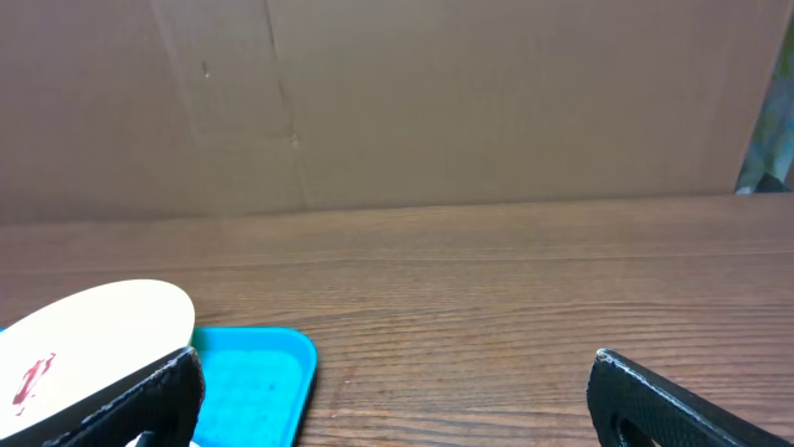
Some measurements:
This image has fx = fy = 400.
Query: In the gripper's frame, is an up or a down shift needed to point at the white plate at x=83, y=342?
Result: Down.
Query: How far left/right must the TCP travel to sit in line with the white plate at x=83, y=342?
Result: 286mm to the left.
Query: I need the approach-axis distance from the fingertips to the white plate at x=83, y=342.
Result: 214mm.
